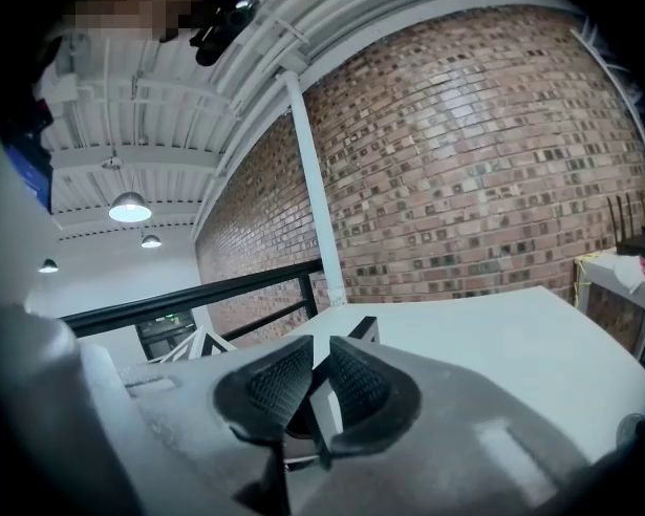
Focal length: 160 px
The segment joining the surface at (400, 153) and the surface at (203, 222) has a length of 400.2cm.
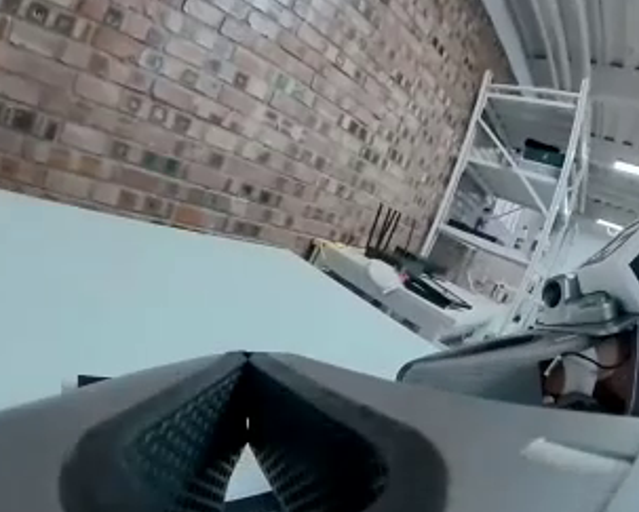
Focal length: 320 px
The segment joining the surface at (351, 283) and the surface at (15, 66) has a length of 116.4cm.
